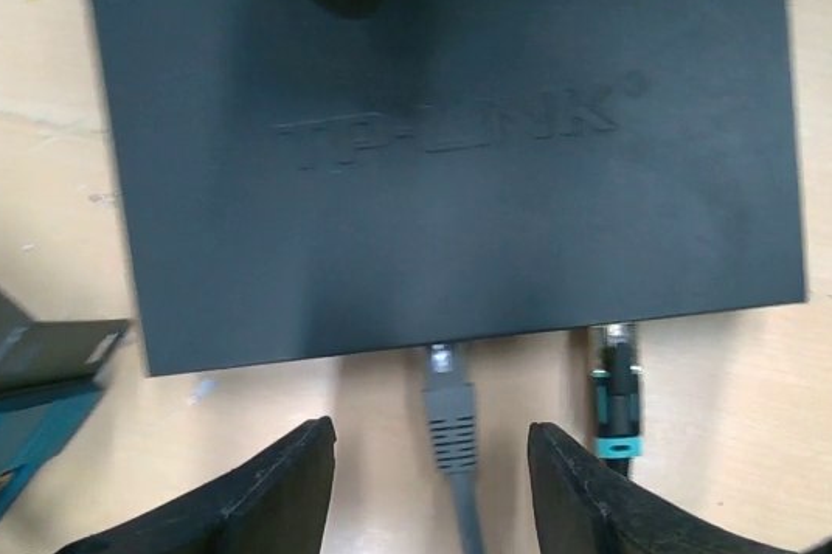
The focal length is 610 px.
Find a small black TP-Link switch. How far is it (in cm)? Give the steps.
Pixel: (450, 155)
Endpoints: (119, 181), (793, 117)
Size in pixels = sqrt((793 - 119)^2 + (181 - 117)^2) = 677 px
True size: about 15.3 cm
Depth = focal length * true size / size in pixels = 610 * 15.3 / 677 = 13.8 cm
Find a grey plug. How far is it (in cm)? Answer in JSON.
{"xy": [450, 407], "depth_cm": 15.1}
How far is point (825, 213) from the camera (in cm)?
15.9
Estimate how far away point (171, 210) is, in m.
0.14
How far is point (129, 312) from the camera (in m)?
0.17
